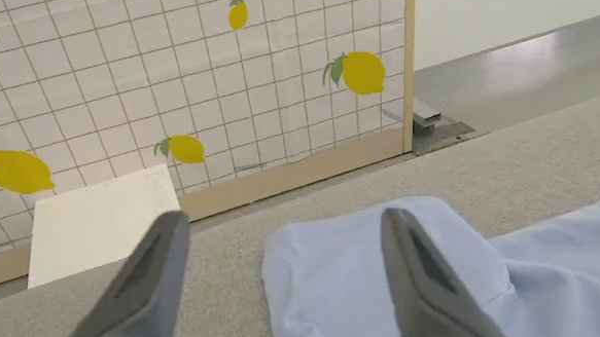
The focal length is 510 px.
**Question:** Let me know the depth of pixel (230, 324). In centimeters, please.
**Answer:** About 28.5 centimeters.

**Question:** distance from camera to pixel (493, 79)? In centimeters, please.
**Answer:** Around 127.4 centimeters.

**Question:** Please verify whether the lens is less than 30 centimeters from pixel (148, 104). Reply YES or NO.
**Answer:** NO

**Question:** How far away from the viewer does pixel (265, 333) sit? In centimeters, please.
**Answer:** Approximately 27.7 centimeters.

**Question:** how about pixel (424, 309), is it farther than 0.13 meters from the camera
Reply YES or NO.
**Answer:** NO

